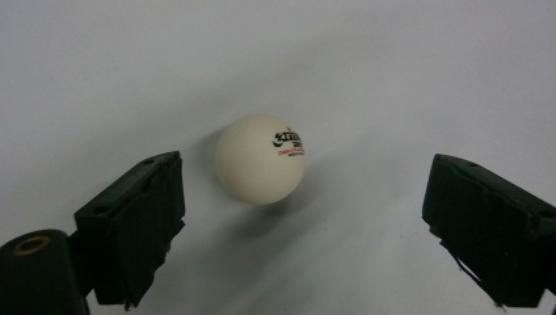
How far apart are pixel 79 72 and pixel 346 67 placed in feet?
0.490

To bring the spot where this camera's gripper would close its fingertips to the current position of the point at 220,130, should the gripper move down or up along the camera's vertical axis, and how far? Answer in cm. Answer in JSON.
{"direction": "up", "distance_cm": 2.2}

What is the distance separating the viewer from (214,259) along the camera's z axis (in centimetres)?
13.2

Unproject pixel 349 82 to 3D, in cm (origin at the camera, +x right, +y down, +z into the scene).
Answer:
(4.3, -4.5, 17.0)

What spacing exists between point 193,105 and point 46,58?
0.268ft

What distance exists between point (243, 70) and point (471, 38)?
15.7cm

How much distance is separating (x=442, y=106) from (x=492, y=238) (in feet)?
0.407

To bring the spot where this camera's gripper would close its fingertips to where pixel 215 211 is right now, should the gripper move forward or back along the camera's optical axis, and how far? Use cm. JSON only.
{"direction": "forward", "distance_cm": 2.5}

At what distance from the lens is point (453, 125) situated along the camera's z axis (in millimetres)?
170

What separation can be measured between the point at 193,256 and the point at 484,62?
21.4 cm

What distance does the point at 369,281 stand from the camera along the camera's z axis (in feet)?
0.452

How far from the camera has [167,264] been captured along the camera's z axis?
5.08 inches

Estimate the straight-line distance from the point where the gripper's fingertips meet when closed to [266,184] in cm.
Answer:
1.4

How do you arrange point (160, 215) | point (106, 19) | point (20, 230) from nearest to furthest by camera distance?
point (160, 215) → point (20, 230) → point (106, 19)

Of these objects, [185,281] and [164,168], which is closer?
[164,168]

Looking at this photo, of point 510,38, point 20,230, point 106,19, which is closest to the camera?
point 20,230

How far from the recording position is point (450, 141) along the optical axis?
16.6 centimetres

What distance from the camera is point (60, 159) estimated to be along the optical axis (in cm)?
13.7

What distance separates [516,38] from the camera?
0.196m

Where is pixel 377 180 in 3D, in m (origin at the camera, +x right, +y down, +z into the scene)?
(0.053, 0.012, 0.154)

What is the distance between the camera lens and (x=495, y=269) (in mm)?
69

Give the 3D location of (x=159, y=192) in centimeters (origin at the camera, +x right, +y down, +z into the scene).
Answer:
(-3.3, 1.0, 8.0)

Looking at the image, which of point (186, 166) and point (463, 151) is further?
point (463, 151)

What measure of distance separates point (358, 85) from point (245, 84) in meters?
0.067

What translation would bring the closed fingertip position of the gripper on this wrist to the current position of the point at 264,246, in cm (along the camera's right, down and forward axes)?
(-1.6, 3.5, 2.3)

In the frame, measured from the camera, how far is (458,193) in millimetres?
81

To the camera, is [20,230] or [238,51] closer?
[20,230]
